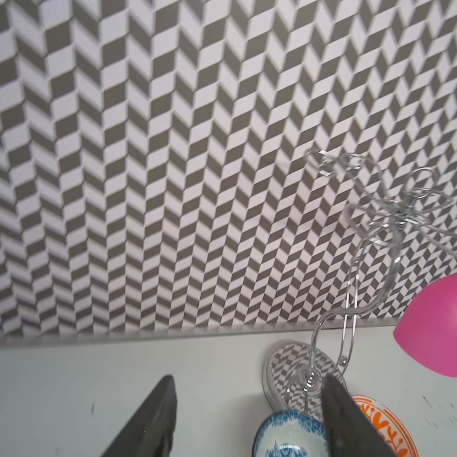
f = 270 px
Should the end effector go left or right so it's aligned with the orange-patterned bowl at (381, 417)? right
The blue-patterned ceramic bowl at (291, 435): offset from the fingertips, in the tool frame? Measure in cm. right by 7 cm / down by 31 cm / forward by 15 cm
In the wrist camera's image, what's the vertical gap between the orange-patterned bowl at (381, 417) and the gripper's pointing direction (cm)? down by 32 cm
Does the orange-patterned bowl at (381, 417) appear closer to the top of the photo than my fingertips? no
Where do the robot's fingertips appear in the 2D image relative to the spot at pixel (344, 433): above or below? above
